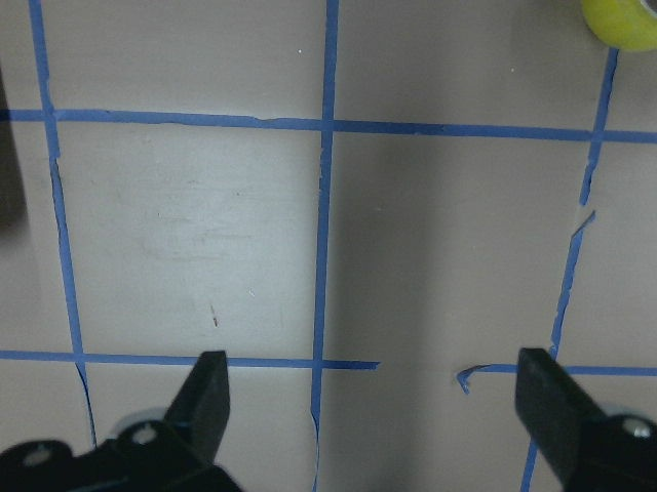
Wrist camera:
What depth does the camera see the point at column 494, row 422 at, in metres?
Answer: The camera is 0.518 metres from the point at column 494, row 422.
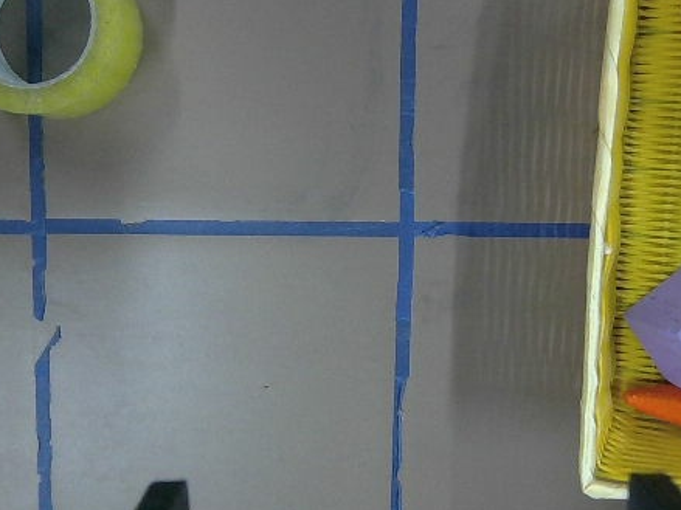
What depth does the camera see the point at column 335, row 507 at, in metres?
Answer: The camera is 0.507 metres from the point at column 335, row 507.
